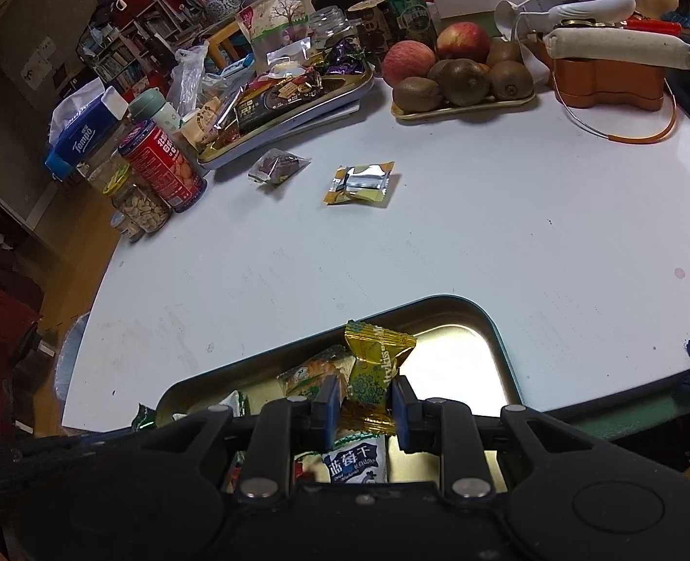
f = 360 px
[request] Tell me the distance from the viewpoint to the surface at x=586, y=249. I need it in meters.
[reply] Approx. 0.249m.
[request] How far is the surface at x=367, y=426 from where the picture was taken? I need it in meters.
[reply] Approx. 0.132m.
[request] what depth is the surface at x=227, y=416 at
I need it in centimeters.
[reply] Approx. 8.5cm.
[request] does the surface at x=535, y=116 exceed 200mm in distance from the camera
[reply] Yep.
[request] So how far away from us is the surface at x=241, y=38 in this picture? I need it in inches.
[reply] Approx. 73.3in.
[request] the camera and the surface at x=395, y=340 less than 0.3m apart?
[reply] Yep.
